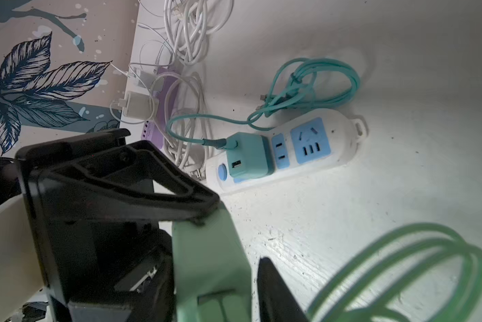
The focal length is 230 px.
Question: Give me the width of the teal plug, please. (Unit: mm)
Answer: About 46 mm

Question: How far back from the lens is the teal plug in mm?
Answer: About 224 mm

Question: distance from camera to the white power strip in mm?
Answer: About 215 mm

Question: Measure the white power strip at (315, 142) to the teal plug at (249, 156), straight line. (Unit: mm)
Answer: About 62 mm

